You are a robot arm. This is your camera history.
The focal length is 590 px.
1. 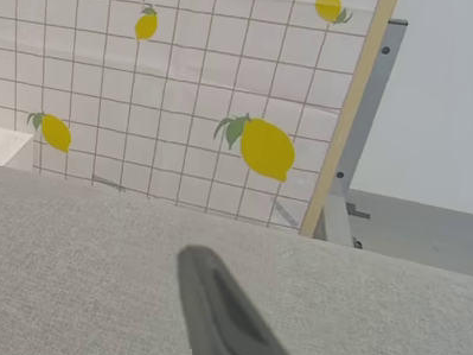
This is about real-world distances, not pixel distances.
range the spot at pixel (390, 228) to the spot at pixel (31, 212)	0.906 m
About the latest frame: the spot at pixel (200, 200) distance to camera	0.978 m
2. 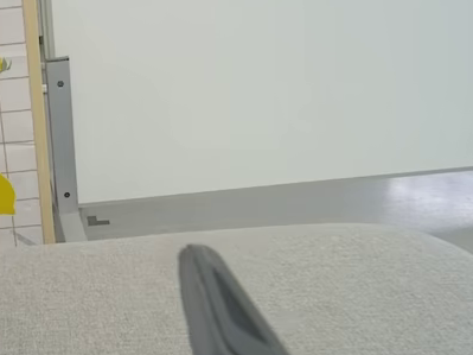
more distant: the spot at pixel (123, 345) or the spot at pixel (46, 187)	the spot at pixel (46, 187)
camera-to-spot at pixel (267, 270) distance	0.435 m
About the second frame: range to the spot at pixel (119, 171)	1.140 m
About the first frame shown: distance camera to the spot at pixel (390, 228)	1.194 m
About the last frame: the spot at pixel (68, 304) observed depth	0.365 m
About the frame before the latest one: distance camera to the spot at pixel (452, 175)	1.120 m
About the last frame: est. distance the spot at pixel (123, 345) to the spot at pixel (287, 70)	0.903 m
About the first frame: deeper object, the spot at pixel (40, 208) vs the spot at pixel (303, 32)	the spot at pixel (303, 32)
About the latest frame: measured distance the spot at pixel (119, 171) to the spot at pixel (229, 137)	0.220 m
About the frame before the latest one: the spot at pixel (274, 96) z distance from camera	0.897 m
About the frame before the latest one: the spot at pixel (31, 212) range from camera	0.383 m
